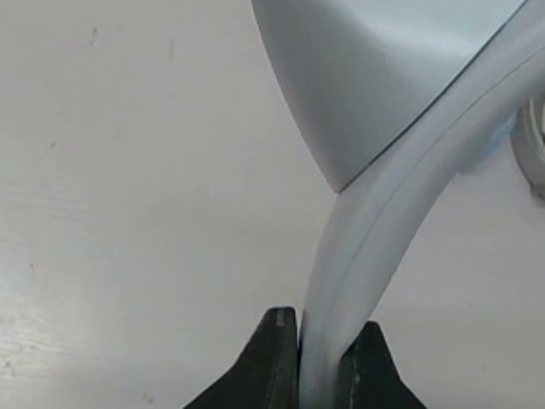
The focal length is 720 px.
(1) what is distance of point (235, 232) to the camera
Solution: Approximately 61.7 cm.
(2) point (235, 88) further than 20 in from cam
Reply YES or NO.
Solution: YES.
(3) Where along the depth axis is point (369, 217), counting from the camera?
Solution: Approximately 10.5 cm.
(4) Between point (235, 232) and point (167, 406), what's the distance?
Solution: Approximately 15.2 cm.
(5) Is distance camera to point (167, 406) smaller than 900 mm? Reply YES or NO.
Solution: YES.
